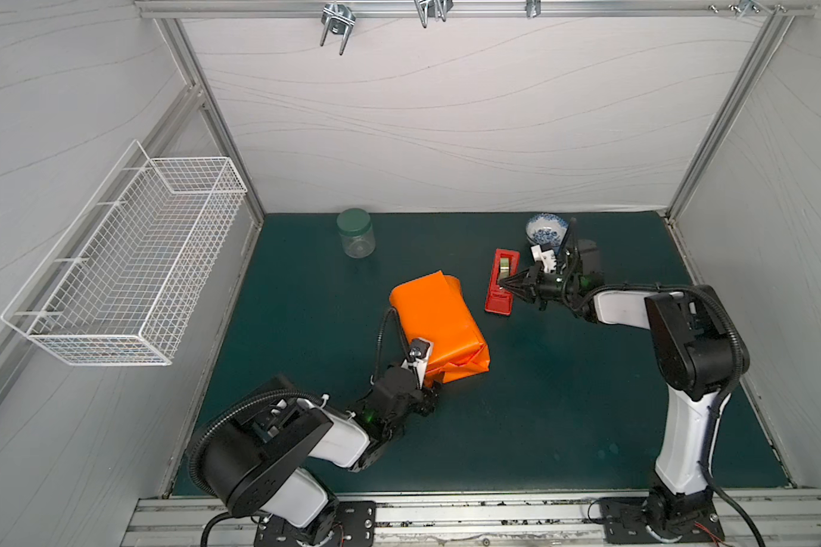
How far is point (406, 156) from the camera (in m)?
1.136
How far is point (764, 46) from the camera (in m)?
0.899
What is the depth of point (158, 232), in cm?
76.7
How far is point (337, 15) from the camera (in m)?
0.805
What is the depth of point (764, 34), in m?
0.888
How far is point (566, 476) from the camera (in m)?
0.809
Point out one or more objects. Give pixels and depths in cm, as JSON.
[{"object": "right metal bracket", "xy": [749, 0], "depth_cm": 78.6}, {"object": "green lid glass jar", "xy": [355, 225], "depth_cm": 107.7}, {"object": "white wire basket", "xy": [136, 278], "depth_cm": 70.5}, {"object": "aluminium cross rail", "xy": [146, 4], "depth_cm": 78.7}]
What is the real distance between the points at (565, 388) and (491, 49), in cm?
72.9
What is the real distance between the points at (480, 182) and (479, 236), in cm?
15.1
